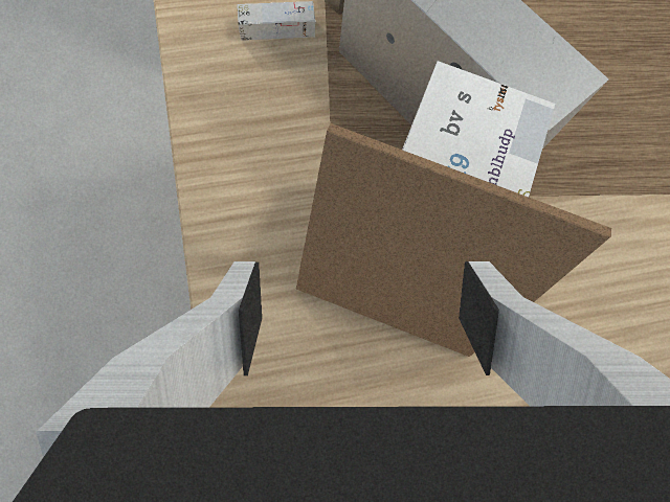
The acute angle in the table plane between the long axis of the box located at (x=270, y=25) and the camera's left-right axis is 6 degrees.
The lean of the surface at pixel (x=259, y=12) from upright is 90 degrees.
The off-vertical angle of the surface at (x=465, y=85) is 90 degrees.
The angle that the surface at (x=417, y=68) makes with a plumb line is 0 degrees.
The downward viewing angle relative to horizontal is 73 degrees.
